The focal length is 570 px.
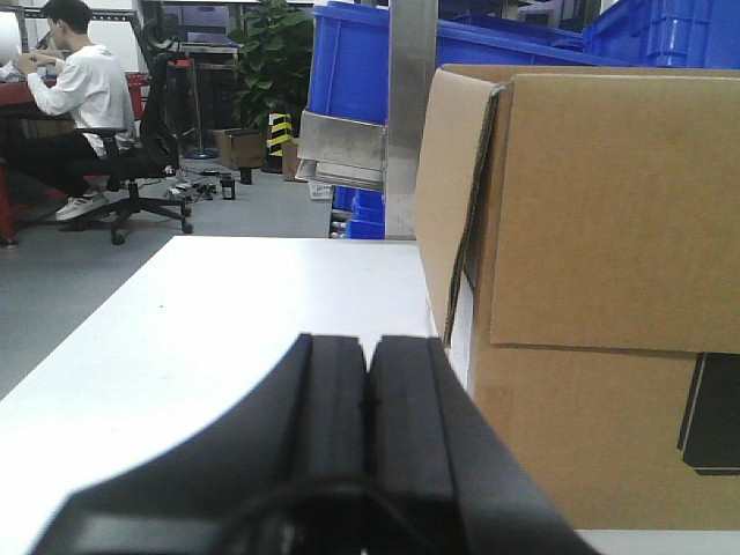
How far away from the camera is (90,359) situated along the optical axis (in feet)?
1.666

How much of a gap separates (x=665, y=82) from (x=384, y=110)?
61.4cm

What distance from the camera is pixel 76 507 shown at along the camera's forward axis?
57 mm

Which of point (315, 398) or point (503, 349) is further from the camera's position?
point (503, 349)

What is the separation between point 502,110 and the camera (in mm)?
251

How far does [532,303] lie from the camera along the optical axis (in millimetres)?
275

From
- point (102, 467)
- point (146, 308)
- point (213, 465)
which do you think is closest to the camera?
point (213, 465)

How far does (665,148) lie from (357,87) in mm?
630

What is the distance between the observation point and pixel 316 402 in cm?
8.8

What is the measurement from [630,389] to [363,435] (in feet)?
0.831

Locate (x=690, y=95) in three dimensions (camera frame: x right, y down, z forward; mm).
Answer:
(140, -66, 243)

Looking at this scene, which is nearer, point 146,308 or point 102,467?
point 102,467

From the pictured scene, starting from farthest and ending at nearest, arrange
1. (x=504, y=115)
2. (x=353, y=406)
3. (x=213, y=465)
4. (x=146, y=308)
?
(x=146, y=308), (x=504, y=115), (x=353, y=406), (x=213, y=465)

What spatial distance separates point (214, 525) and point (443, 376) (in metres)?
0.049

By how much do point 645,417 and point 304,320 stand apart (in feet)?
1.164

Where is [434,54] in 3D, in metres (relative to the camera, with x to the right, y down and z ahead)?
(0.088, -0.229, 0.668)

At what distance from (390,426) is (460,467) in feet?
0.040

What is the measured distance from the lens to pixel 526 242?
266 mm

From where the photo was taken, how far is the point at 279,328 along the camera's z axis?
0.569m

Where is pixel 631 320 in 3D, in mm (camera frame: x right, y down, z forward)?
(131, 33, 276)

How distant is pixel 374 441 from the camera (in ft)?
0.262

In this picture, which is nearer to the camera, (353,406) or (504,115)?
(353,406)

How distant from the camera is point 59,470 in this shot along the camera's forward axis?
374mm
